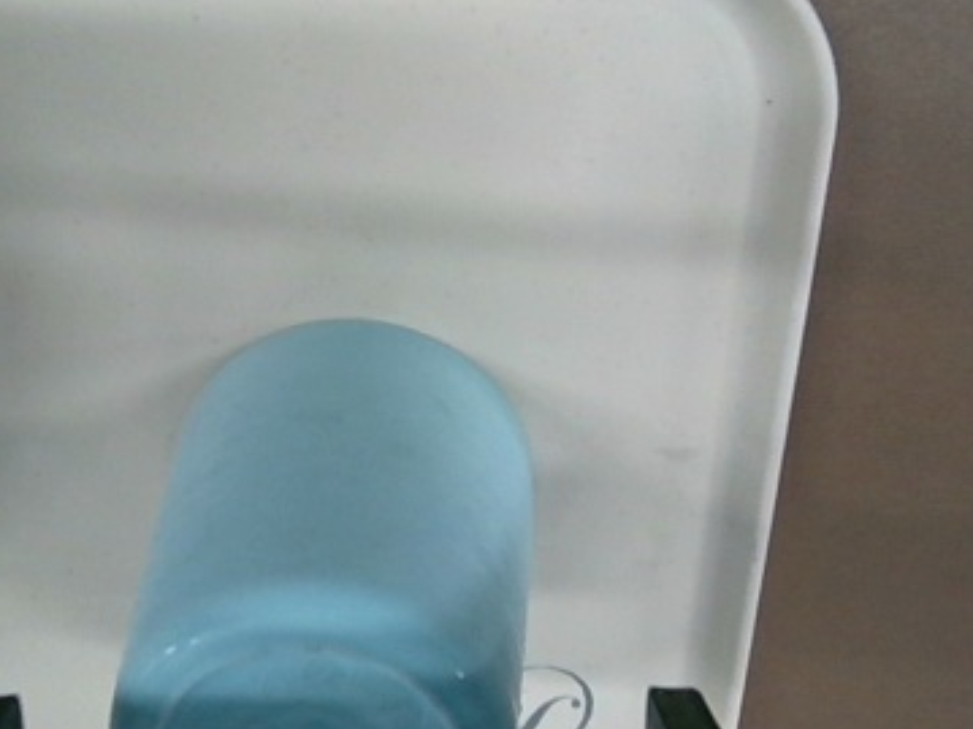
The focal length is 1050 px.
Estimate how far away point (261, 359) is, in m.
0.205
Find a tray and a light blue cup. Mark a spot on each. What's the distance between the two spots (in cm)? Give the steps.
Tray: at (52, 147), depth ≈ 19.9 cm
Light blue cup: at (318, 689), depth ≈ 13.1 cm
Gap across the image ≈ 9.6 cm
Depth gap = 19.9 - 13.1 = 6.8 cm
Total distance = √(gap across the image² + depth gap²) = √(9.6² + 6.8²) = 11.8 cm
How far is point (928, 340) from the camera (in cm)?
21.1
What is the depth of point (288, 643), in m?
0.131
